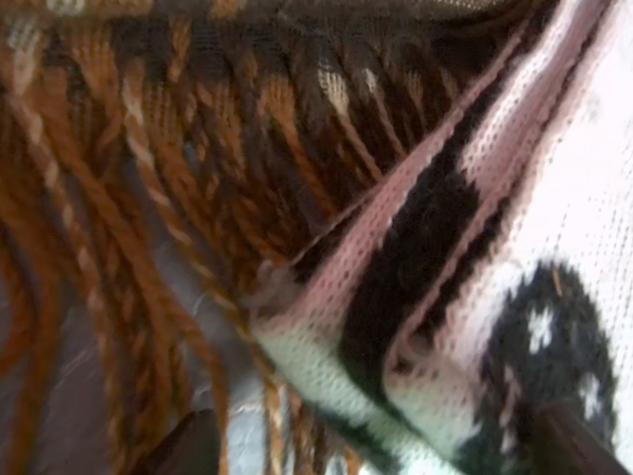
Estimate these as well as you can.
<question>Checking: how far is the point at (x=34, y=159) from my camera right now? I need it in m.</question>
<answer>0.102</answer>
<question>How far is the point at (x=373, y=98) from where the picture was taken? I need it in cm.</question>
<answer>13.1</answer>
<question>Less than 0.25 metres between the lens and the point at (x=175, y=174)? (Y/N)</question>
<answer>Y</answer>
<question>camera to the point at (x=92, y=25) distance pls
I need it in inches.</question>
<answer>4.0</answer>
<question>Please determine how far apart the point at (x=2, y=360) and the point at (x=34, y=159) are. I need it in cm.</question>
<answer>4.1</answer>
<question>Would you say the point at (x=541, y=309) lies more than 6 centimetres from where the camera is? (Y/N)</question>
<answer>Y</answer>
